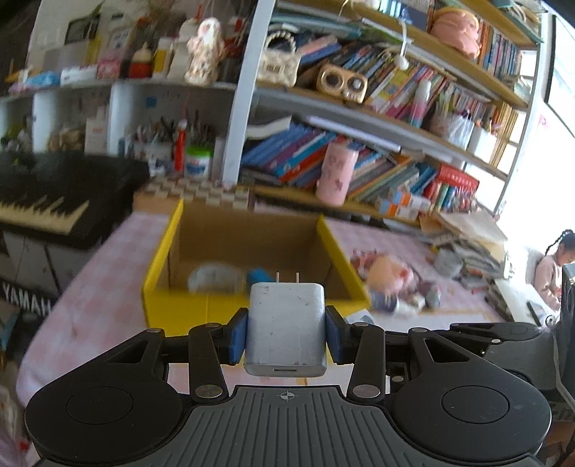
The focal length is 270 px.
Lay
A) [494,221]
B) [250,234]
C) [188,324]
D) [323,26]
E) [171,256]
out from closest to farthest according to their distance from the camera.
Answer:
[188,324], [171,256], [250,234], [323,26], [494,221]

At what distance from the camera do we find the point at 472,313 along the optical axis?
50.2 centimetres

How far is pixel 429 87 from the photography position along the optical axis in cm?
60.4

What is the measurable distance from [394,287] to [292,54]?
0.581 metres

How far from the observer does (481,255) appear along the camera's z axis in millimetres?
643

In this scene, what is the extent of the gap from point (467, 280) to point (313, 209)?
19.34 inches

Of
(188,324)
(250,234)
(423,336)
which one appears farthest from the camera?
(250,234)

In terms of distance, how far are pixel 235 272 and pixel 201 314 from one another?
0.490 feet

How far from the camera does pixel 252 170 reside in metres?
0.729

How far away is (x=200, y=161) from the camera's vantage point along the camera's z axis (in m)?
0.712

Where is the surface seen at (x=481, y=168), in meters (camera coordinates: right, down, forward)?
(0.760, -0.312, 0.826)

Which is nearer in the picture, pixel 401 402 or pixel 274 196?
pixel 401 402

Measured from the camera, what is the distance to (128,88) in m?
0.625

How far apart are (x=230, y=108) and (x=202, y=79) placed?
274 mm

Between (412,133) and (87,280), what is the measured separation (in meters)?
0.845

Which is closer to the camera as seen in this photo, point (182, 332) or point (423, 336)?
point (423, 336)

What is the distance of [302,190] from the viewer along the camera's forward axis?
2.547ft

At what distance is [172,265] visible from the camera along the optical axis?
0.353 m

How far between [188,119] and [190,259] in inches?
23.26

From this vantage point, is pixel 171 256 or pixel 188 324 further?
pixel 171 256

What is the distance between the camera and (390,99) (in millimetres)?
657

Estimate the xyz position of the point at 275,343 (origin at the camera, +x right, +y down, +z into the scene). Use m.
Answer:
(-0.006, 0.045, 0.120)

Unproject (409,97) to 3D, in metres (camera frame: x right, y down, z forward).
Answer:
(0.357, -0.446, 0.648)
